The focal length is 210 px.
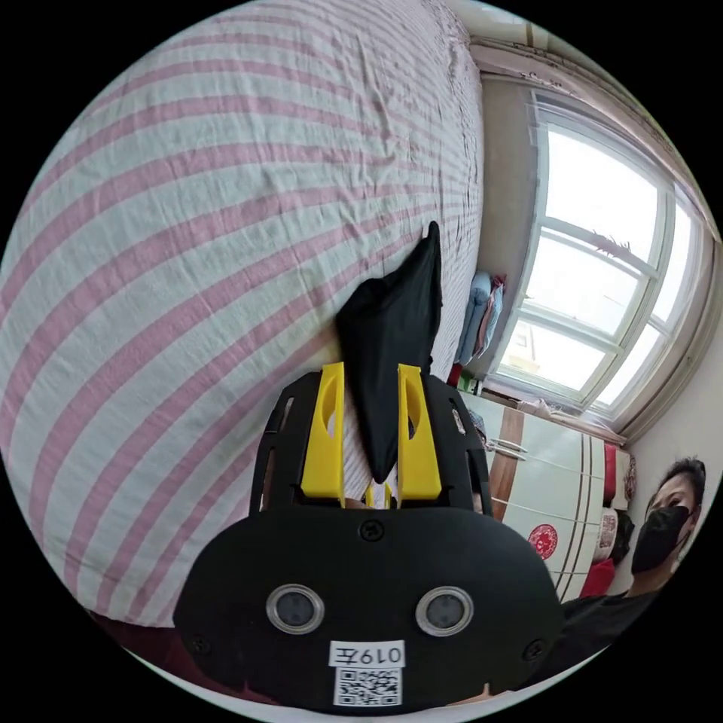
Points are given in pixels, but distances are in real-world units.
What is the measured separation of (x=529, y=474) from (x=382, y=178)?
203.1 cm

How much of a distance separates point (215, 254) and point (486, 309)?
4.545 ft

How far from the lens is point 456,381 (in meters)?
2.017

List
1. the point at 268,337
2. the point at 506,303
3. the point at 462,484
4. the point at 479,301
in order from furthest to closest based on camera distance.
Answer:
the point at 506,303 → the point at 479,301 → the point at 268,337 → the point at 462,484

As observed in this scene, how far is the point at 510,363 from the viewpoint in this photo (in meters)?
2.066

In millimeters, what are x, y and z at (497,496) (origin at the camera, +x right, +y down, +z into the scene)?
(1006, 990, 1235)

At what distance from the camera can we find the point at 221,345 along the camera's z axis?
0.096 m

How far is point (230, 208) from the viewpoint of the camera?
0.238 feet

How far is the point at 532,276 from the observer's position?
4.382 feet

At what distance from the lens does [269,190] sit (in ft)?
0.281

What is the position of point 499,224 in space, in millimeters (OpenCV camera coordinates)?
(904, -945, 1059)

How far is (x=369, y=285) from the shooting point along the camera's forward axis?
0.654 ft

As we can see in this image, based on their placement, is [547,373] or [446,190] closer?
[446,190]

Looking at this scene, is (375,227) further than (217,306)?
Yes

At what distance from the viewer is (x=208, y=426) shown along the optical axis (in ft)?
0.323

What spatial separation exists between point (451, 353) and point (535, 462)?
133.9cm

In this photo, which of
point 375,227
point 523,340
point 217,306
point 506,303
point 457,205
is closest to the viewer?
point 217,306

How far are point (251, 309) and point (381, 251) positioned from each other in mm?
158

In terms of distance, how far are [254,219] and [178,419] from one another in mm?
111

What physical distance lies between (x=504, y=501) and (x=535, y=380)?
56.59 inches

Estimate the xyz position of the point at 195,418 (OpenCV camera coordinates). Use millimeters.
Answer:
(-92, 28, 90)

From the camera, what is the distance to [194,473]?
0.093 metres
